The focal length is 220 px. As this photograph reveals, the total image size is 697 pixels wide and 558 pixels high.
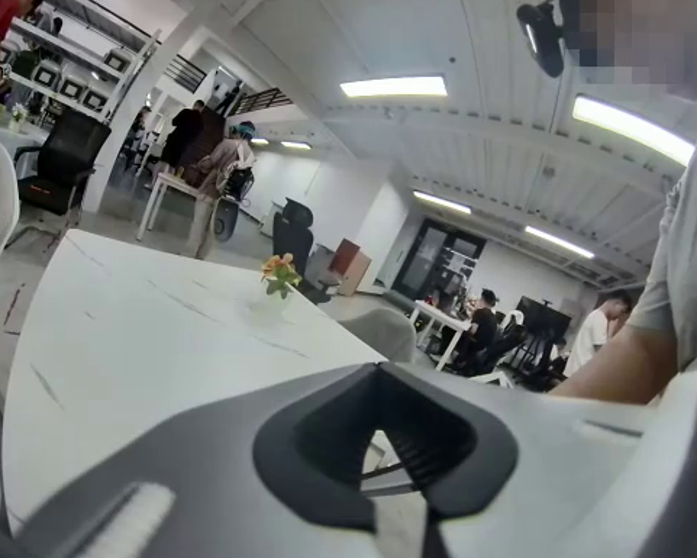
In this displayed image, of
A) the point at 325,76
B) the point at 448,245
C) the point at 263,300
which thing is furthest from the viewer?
the point at 448,245

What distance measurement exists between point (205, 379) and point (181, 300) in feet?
0.69

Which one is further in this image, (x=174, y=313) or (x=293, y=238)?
(x=293, y=238)

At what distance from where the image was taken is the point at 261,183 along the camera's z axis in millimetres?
5893

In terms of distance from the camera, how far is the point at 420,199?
4.53 meters

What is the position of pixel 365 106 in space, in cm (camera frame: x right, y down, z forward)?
(20.5, -252.3, 266.4)

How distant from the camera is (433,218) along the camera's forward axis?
4.79 m

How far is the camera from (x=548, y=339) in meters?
2.62

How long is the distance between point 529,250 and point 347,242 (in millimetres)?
3989

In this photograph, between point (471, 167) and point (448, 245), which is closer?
point (471, 167)

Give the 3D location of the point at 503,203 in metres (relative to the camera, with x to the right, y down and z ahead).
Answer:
(2.843, -1.354, 3.323)

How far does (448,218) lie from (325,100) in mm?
3519

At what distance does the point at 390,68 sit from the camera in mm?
1741

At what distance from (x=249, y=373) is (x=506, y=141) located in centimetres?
271.0

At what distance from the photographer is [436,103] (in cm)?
193.7

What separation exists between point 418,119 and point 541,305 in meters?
4.57

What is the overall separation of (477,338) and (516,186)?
236.3cm

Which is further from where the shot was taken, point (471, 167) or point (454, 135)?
point (471, 167)

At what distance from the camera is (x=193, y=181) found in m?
2.11

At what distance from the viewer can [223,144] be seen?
71.53 inches

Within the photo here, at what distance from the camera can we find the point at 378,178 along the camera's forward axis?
3927 millimetres

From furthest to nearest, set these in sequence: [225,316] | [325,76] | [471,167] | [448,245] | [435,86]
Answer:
[448,245], [471,167], [325,76], [435,86], [225,316]

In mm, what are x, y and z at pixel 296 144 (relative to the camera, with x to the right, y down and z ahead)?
(-1305, -3168, 4649)
